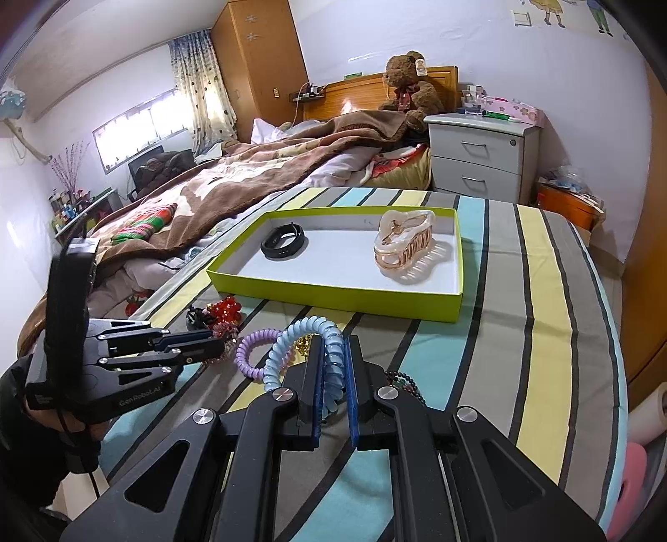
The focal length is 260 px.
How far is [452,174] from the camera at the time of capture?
0.872 m

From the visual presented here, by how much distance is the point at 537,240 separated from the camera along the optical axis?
10.06 inches

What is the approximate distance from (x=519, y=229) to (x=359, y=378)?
33.3cm

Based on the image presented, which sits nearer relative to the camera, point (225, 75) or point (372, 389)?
point (372, 389)

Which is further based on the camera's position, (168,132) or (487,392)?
(168,132)

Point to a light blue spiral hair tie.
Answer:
(309,329)

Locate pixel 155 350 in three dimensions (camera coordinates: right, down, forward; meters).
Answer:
(-0.149, 0.060, 0.174)

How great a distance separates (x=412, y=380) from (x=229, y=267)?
264 mm

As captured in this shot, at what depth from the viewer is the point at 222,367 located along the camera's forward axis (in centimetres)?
21.2

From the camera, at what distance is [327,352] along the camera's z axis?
11.7 centimetres

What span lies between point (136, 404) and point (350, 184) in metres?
0.836

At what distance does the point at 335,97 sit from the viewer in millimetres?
1589

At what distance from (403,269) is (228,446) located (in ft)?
0.765

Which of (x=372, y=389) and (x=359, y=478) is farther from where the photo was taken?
(x=359, y=478)

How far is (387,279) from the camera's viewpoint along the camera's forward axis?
0.839 feet

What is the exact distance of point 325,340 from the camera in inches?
4.83

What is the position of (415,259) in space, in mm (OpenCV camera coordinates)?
(90, -23, 267)

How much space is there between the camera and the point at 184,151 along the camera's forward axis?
200.9cm
